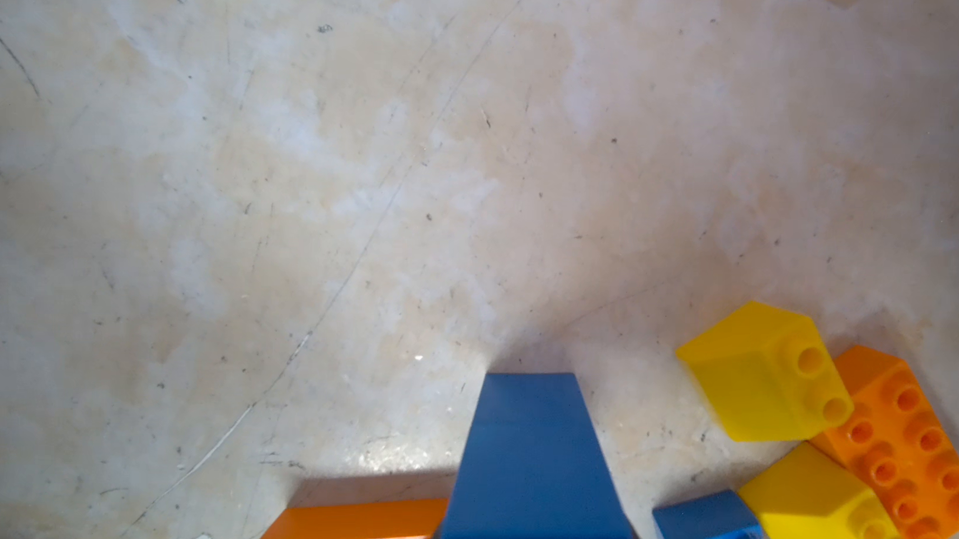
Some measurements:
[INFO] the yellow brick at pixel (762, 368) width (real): 3.8 centimeters
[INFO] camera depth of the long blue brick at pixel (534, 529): 6.4 centimeters
